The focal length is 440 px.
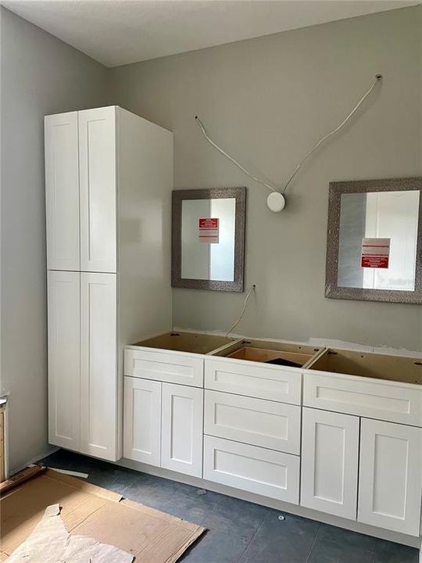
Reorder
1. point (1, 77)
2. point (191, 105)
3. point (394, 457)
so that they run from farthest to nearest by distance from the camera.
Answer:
point (191, 105), point (1, 77), point (394, 457)

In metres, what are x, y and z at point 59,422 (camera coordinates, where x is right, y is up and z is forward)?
(-0.97, -0.90, 2.79)

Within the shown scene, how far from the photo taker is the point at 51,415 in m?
2.81

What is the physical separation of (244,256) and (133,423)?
125 centimetres

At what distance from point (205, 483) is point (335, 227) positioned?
166 cm

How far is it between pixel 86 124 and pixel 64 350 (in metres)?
1.38

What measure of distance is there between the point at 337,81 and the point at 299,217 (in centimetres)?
80

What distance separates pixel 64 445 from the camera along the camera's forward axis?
2.78 meters

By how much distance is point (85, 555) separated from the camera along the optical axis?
192cm

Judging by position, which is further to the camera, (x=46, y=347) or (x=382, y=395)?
(x=46, y=347)

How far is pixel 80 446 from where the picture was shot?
2.72 m

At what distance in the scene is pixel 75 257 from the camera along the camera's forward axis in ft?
8.73

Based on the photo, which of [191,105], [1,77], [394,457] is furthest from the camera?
[191,105]

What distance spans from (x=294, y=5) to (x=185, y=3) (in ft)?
1.93

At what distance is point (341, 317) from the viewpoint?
102 inches

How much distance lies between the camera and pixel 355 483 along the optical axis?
206 cm

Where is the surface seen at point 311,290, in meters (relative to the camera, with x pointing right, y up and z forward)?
(0.61, -0.05, 2.66)

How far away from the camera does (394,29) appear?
239cm

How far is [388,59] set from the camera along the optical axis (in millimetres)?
2408

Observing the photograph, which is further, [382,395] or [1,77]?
[1,77]

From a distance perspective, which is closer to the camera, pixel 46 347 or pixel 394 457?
pixel 394 457

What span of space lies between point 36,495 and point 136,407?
0.69m

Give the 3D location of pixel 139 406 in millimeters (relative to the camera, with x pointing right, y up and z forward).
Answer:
(-425, -741, 2600)
